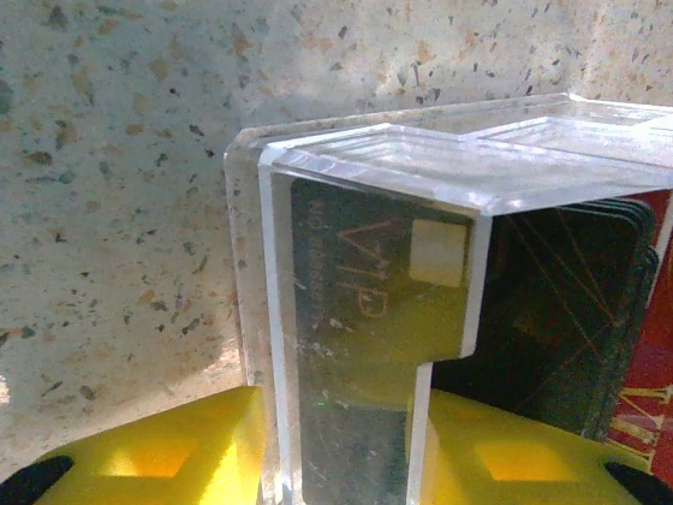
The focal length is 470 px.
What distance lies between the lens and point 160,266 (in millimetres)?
87

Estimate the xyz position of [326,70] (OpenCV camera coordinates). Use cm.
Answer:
(-0.2, -3.5, 8.8)

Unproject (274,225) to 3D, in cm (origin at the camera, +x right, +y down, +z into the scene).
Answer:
(-1.2, -0.5, 9.0)

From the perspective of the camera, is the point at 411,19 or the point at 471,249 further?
the point at 411,19

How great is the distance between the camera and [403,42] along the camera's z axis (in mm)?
94

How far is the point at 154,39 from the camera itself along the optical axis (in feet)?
0.236

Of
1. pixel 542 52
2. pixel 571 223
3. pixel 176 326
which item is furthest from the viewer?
pixel 542 52

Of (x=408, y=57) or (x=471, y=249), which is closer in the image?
(x=471, y=249)

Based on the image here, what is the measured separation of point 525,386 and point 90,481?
6.7cm

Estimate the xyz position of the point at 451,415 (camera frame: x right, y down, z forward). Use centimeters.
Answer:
(1.9, 2.7, 7.7)

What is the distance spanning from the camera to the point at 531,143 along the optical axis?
86 mm

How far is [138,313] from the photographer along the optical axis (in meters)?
0.088

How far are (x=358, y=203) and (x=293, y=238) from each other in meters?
0.017

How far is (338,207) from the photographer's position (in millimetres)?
81

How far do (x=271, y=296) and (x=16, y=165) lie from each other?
5.1 cm

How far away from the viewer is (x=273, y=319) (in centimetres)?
10.1

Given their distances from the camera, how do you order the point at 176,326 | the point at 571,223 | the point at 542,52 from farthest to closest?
the point at 542,52, the point at 176,326, the point at 571,223

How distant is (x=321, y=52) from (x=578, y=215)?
5.3 cm

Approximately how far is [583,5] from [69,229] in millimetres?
128

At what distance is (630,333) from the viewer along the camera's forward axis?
0.228ft

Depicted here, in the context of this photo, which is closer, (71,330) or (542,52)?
(71,330)

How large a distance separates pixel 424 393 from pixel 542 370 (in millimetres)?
20

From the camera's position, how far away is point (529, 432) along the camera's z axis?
7.2cm
